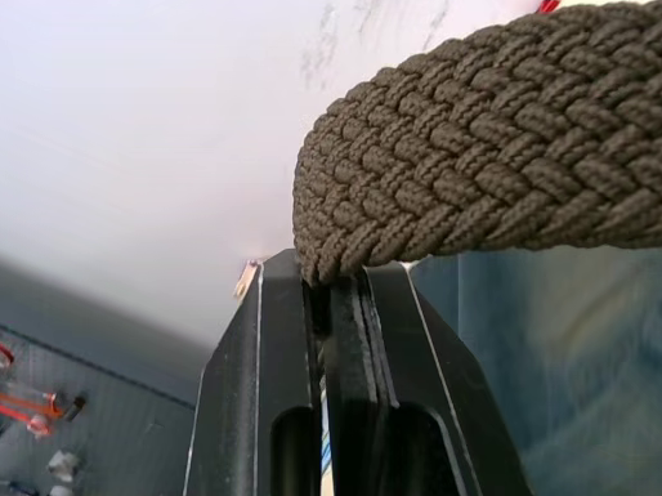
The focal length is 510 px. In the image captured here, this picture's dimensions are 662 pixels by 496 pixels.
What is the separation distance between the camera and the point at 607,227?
0.210 feet

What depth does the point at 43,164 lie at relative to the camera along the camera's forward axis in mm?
836

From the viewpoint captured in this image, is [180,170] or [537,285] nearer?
[537,285]

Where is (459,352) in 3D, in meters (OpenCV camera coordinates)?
(0.017, 0.014, 0.067)

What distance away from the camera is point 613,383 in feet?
0.840

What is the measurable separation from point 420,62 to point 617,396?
23.9 centimetres

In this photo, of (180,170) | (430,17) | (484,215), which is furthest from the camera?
(180,170)

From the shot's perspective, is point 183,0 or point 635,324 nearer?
point 635,324

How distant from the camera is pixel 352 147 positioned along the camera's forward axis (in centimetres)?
7.5

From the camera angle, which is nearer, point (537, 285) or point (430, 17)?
point (537, 285)

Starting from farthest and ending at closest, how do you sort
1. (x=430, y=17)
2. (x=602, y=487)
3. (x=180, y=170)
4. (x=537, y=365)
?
(x=180, y=170)
(x=430, y=17)
(x=537, y=365)
(x=602, y=487)

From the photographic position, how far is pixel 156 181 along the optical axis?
0.826 m

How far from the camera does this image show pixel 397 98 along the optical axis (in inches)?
2.86

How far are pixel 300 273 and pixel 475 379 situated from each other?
2.9 centimetres

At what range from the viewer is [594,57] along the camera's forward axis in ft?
0.216

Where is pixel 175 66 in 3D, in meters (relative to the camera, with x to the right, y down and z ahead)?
(-0.222, -0.259, 0.706)

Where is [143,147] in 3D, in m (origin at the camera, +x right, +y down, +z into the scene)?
(-0.302, -0.162, 0.792)

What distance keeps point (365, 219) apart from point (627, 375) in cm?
23.6

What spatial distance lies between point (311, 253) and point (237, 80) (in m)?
0.684

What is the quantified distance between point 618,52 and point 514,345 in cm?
32.0

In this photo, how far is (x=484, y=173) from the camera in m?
0.067

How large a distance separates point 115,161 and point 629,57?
85.7cm

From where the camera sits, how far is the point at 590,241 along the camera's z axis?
0.065 m
